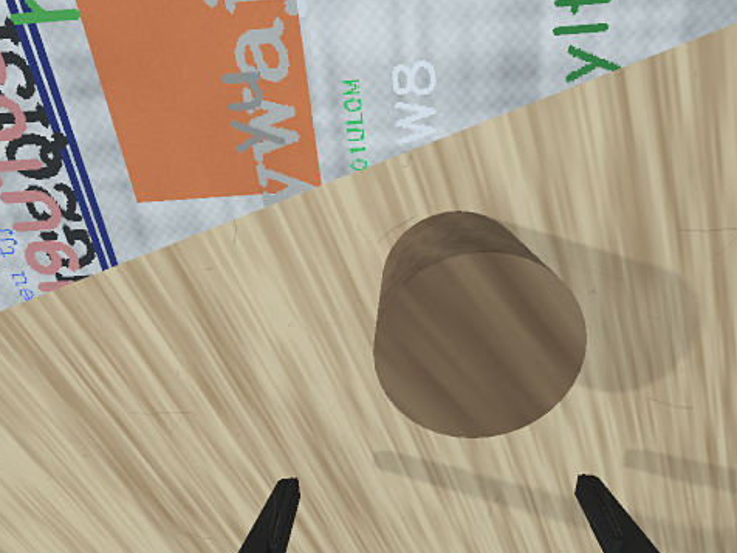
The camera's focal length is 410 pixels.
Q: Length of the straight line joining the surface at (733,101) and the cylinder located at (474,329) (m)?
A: They're about 0.077 meters apart.
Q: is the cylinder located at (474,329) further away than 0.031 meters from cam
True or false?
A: true
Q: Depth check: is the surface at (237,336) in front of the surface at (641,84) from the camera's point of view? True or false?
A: false
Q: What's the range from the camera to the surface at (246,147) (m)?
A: Somewhere near 0.094 meters.
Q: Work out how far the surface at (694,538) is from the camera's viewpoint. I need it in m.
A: Roughly 0.125 meters from the viewpoint.
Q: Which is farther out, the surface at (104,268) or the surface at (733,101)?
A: The farther one is the surface at (104,268).
